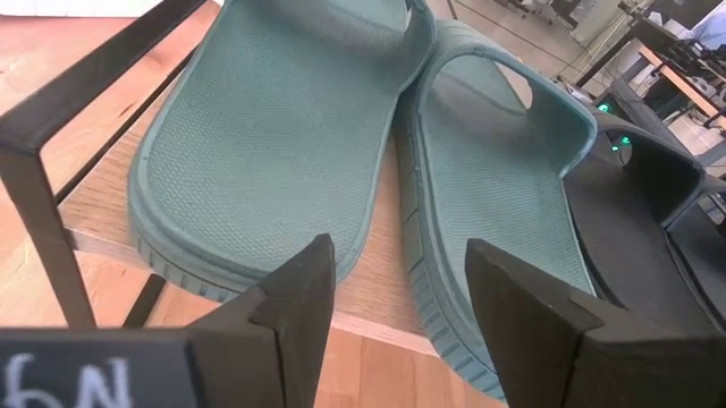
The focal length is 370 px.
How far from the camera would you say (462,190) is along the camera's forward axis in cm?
16.7

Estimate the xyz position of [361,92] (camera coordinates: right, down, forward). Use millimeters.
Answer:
(0, -54, 184)

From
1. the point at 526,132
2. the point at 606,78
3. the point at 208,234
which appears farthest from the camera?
the point at 606,78

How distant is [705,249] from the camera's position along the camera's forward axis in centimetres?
24.0

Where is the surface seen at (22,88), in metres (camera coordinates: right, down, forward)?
(-0.269, -0.090, 0.291)

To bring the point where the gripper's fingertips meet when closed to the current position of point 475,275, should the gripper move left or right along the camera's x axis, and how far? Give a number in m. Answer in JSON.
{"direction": "right", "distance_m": 0.021}

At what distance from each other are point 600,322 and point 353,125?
0.411 ft

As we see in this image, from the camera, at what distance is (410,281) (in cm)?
14.5

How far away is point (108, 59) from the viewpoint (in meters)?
0.110

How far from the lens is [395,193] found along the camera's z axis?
0.178 metres

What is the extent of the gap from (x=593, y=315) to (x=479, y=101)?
0.633 ft

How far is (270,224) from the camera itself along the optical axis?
120mm

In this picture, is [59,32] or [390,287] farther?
[59,32]

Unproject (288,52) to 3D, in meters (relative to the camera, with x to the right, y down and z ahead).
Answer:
(-0.035, -0.072, 0.179)

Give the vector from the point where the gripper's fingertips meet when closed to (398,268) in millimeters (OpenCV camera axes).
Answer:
(5, 8, 42)

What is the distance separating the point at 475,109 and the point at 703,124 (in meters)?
3.462

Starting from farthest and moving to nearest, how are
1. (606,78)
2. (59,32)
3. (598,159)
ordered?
1. (606,78)
2. (59,32)
3. (598,159)

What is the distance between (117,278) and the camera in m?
0.238

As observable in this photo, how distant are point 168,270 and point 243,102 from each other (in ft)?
0.229

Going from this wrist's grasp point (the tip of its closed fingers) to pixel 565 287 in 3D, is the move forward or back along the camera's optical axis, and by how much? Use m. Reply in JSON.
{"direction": "back", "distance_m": 0.031}

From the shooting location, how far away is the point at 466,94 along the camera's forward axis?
0.235 meters

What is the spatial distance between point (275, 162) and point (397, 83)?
93 mm

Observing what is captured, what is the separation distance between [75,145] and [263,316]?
0.305 metres

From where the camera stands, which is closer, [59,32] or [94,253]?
[94,253]

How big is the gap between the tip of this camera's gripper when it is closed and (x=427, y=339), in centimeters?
4.4

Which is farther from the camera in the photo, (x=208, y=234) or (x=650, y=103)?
(x=650, y=103)

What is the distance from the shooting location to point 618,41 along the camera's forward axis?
350.3 cm
